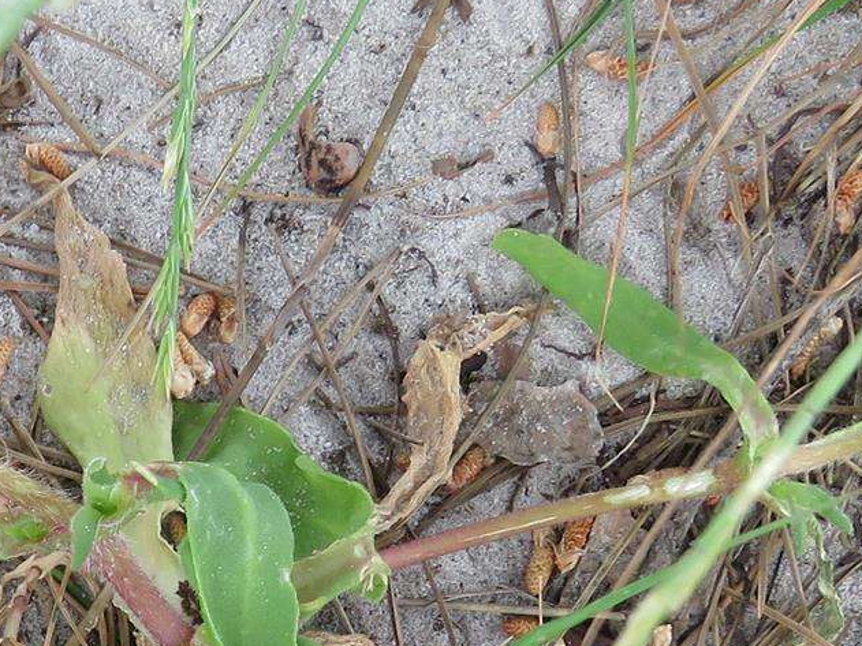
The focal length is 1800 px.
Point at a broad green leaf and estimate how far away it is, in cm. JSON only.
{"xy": [245, 601], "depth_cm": 18.2}
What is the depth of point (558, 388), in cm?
22.4
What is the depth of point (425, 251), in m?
0.228
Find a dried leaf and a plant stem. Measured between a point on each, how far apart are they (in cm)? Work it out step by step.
Dried leaf: pixel (99, 355), depth ~ 21.3 cm
Plant stem: pixel (683, 486), depth ~ 19.7 cm
Difference in the image plane ~ 6.7 cm
Depth difference = 21.3 - 19.7 = 1.6 cm
Straight-line distance = sqrt(difference in the image plane**2 + depth difference**2) = sqrt(6.7**2 + 1.6**2) = 6.9 cm
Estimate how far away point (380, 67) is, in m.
0.227
